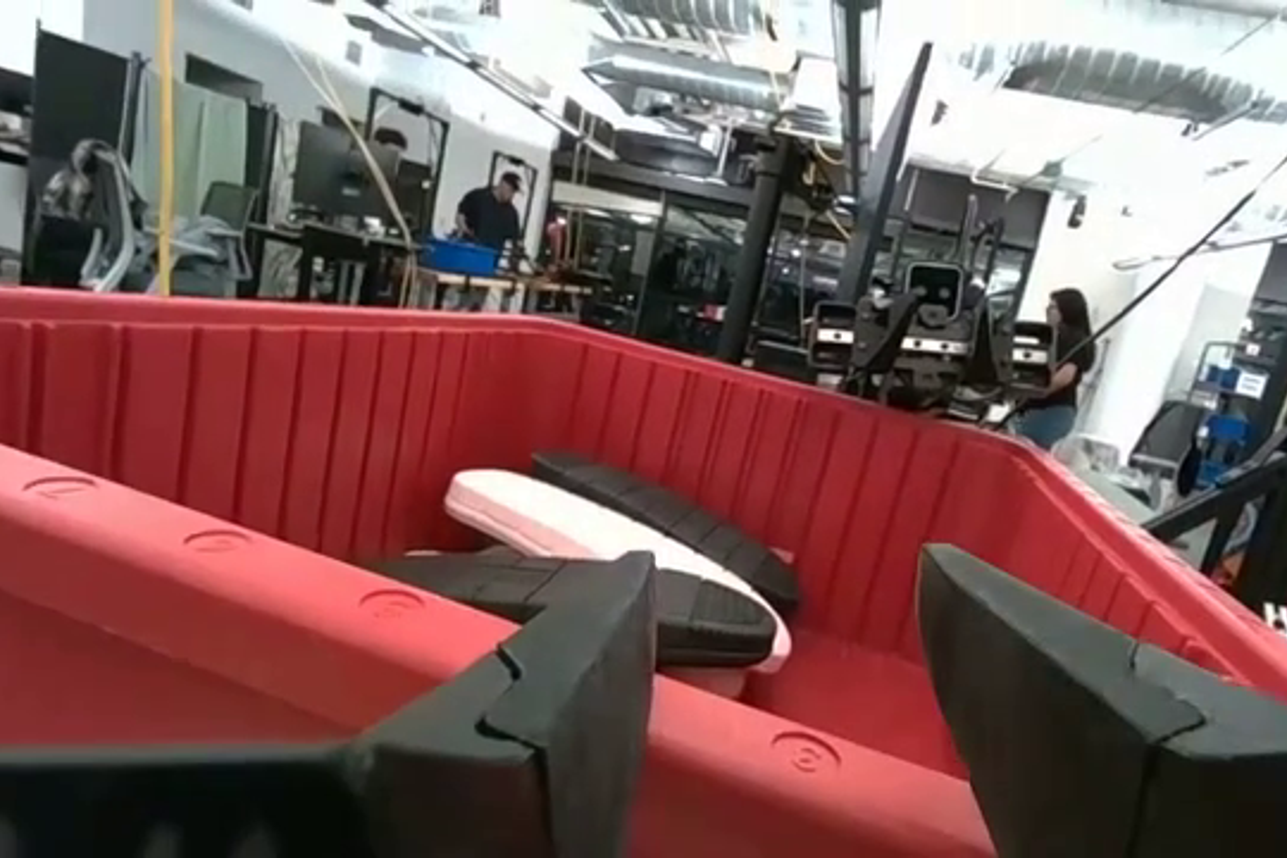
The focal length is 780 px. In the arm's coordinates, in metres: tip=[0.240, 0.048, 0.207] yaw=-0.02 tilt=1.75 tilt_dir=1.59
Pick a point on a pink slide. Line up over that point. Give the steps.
Pink slide: at (537, 515)
Spot straight below the gripper: (738, 737)
Error right in the image ≈ -0.096 m
Error up in the image ≈ 0.363 m
Image right, in the arm's axes = (cos(yaw), sin(yaw)) = (cos(-0.02), sin(-0.02)) = (1.000, -0.020)
Image up, in the arm's axes = (-sin(yaw), cos(yaw)) = (0.020, 1.000)
Move = error right × image right + error up × image up = -0.096 × (1.000, -0.020) + 0.363 × (0.020, 1.000) = (-0.089, 0.365) m
Target = tip + move = (0.240, 0.048) + (-0.089, 0.365) = (0.151, 0.413) m
Length of the move = √((-0.089)² + 0.365²) = 0.376 m
Lined up already (within 0.02 m)? 0.376 ≥ 0.02, so no
